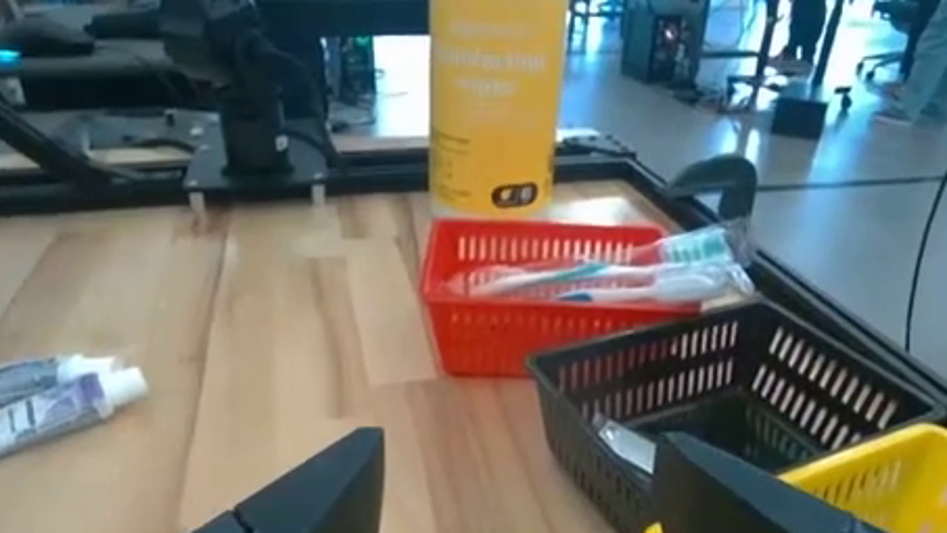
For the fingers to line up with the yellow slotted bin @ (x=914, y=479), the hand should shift 17.3 cm to the right.
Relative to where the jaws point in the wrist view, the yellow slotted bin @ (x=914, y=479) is 9.7 cm down.
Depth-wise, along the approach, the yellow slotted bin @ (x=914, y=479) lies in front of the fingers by 14.5 cm.
